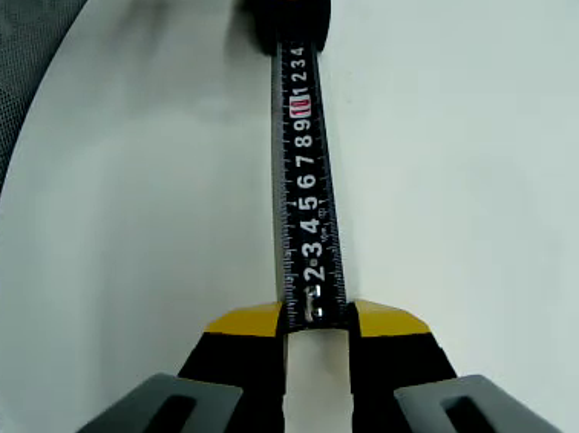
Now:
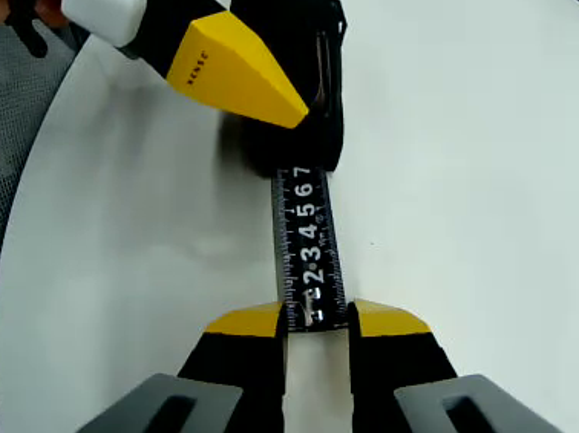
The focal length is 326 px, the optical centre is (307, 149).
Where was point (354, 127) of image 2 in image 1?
[342, 30]
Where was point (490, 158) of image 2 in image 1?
[459, 62]
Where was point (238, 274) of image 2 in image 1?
[236, 131]
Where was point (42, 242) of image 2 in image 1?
[59, 126]
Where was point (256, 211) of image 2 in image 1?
[256, 85]
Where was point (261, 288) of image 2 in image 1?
[255, 141]
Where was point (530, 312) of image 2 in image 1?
[495, 188]
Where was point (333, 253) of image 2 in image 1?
[317, 106]
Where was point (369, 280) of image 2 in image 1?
[348, 138]
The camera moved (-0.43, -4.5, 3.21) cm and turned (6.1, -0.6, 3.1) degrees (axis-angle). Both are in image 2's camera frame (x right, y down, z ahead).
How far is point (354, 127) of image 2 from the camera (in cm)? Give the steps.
Match in image 1: (342, 30)
Lens distortion: too large to triangulate
Depth ~ 17.5 cm
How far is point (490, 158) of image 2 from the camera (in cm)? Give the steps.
Match in image 1: (459, 62)
Lens distortion: too large to triangulate
Depth ~ 15.8 cm
